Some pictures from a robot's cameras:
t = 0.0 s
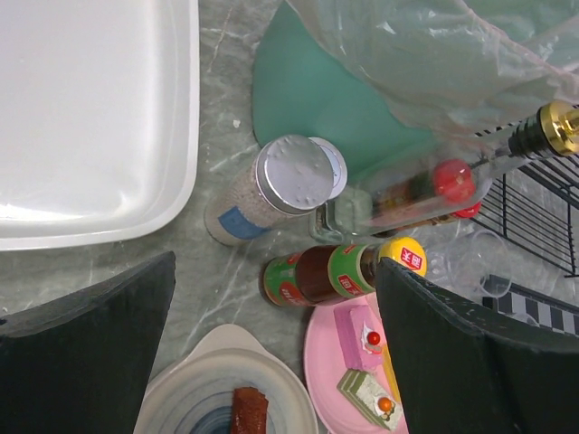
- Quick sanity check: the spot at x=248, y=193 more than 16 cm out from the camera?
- Yes
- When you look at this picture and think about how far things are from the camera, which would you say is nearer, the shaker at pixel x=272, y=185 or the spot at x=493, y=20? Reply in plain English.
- The shaker at pixel x=272, y=185, by the look of it.
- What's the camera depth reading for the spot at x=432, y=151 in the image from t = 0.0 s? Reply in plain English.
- 32.7 cm.
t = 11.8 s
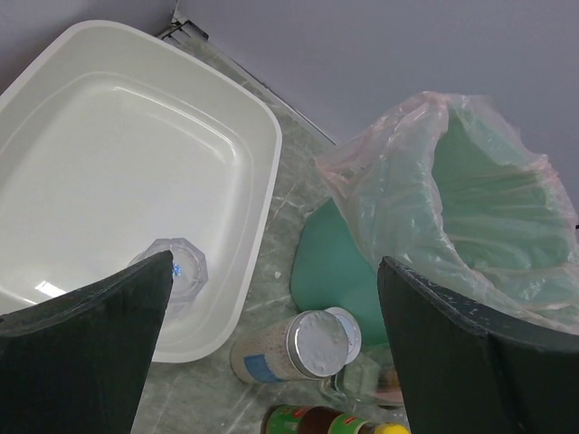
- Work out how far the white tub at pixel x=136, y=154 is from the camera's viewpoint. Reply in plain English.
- Approximately 44.9 cm.
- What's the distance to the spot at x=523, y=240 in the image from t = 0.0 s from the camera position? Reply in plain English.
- The spot at x=523, y=240 in the image from t = 0.0 s sits about 63.4 cm away.
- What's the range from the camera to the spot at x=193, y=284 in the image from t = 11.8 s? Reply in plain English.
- The depth is 33.3 cm.
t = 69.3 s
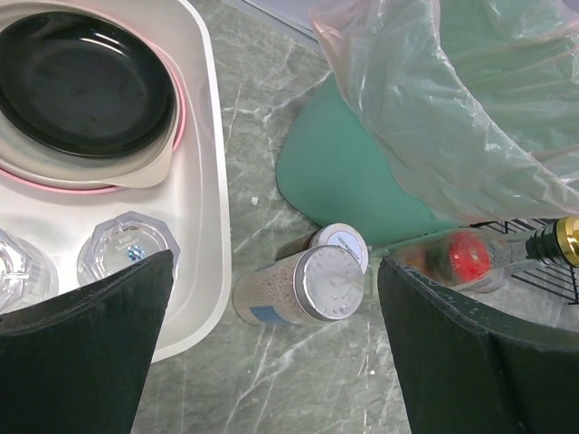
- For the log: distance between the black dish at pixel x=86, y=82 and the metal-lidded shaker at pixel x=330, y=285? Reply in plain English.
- Roughly 29.6 cm.
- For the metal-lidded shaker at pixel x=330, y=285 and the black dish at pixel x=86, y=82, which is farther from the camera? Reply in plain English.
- It would be the black dish.
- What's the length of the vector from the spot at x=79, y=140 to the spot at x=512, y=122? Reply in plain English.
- About 43.1 cm.
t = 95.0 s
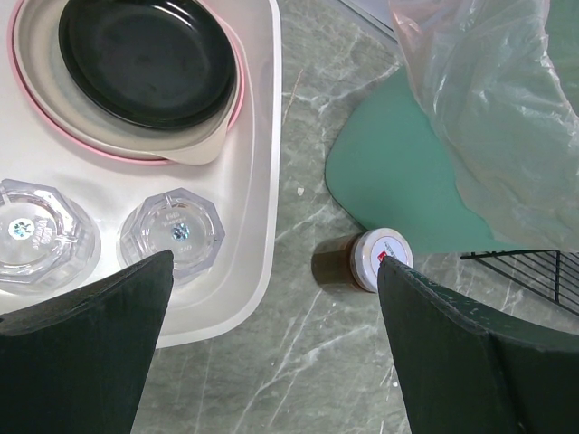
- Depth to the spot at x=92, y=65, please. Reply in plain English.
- 29.6 cm, roughly.
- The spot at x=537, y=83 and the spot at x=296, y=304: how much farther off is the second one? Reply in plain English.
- Something like 19.0 cm.
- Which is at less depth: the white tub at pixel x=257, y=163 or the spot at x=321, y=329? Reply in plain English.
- Looks like the white tub at pixel x=257, y=163.
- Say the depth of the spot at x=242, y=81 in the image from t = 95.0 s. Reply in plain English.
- About 36.5 cm.
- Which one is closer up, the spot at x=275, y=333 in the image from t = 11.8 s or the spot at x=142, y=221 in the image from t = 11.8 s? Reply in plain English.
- the spot at x=275, y=333 in the image from t = 11.8 s
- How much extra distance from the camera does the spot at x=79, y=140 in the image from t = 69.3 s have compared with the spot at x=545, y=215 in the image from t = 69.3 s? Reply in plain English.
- The gap is 4.7 cm.
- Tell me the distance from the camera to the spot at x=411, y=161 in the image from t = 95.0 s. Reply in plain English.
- Roughly 30.6 cm from the viewpoint.
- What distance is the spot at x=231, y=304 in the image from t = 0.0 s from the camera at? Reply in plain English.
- That's 35.7 cm.
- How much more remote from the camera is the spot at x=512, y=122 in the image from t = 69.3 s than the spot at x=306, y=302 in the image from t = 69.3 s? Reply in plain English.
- The spot at x=512, y=122 in the image from t = 69.3 s sits 11.4 cm further back.
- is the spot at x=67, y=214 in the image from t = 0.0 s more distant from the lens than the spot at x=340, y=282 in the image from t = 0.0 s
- Yes
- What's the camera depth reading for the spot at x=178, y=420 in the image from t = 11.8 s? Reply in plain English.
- Its depth is about 36.0 cm.
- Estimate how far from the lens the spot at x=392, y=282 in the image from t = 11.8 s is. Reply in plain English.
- It's roughly 12.6 cm from the lens.
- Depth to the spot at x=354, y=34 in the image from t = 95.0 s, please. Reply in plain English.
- It's about 49.1 cm away.
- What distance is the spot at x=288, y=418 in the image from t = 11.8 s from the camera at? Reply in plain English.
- It's 35.9 cm away.
